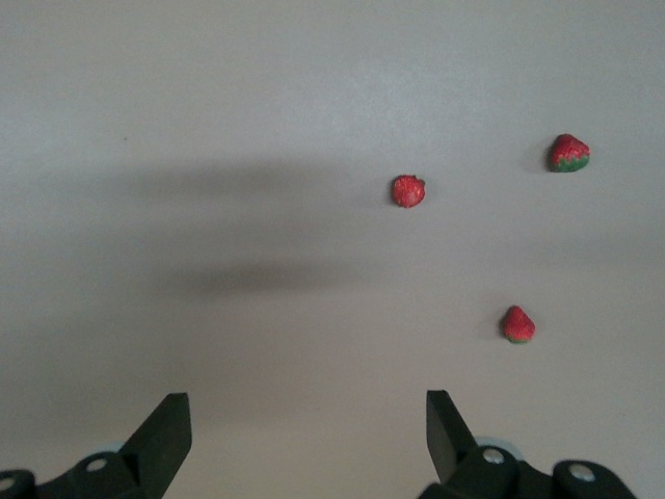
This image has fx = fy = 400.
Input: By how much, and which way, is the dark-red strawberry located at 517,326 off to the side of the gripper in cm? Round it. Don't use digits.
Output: Right by twenty-one centimetres
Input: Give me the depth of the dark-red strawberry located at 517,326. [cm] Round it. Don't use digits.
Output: Forty-two centimetres
